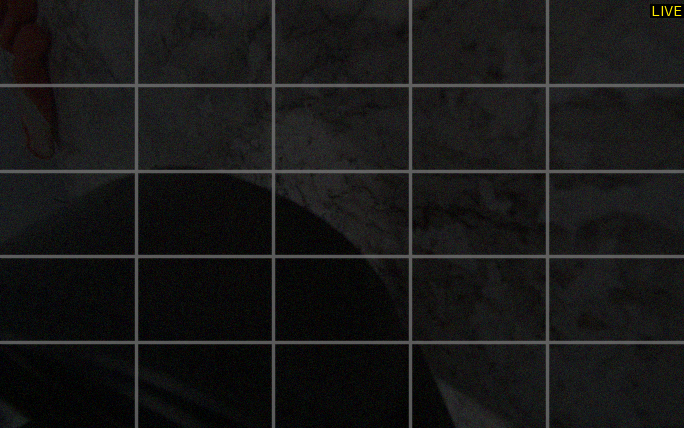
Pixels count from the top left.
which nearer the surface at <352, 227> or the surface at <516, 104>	The surface at <516, 104>
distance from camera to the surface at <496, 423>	0.087 m
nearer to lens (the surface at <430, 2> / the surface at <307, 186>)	The surface at <430, 2>
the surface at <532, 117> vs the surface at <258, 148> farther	The surface at <258, 148>
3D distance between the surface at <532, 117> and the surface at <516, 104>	0.004 m
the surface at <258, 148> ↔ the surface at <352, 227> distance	0.054 m
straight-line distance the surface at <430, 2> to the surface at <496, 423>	0.112 m
